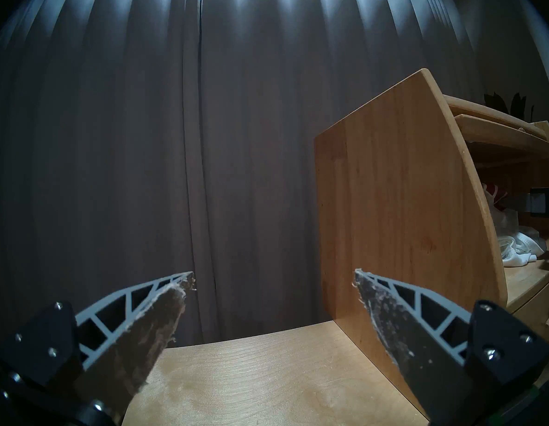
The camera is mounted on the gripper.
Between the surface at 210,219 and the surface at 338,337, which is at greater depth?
surface at 210,219
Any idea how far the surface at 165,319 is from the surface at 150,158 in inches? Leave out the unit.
37.1
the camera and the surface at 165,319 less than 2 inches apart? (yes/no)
No.
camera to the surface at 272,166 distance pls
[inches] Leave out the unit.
39.2
